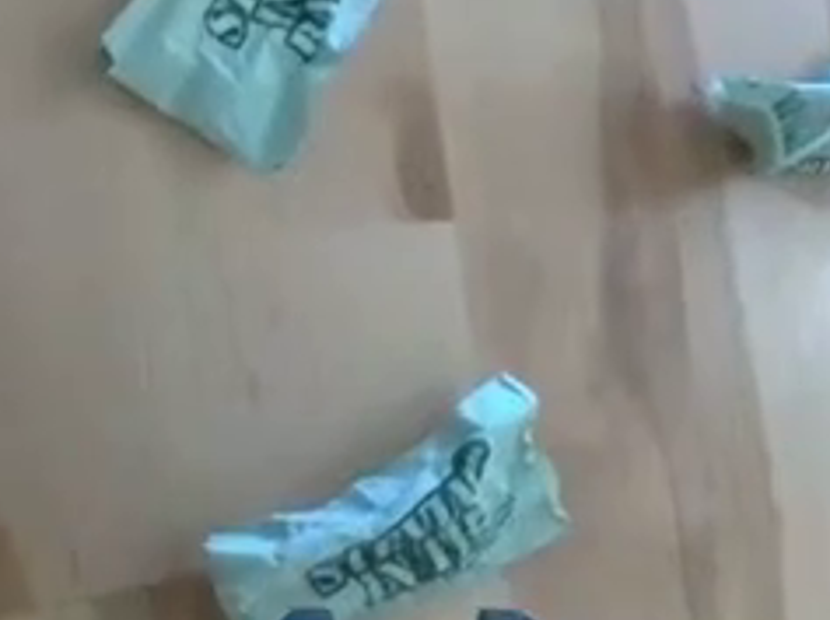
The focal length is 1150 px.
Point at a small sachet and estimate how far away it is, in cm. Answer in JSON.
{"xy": [450, 516], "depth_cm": 15.6}
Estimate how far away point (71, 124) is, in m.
0.15
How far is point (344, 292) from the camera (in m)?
0.16
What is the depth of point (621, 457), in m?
0.19
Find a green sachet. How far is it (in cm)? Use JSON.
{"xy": [232, 40], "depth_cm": 15.0}
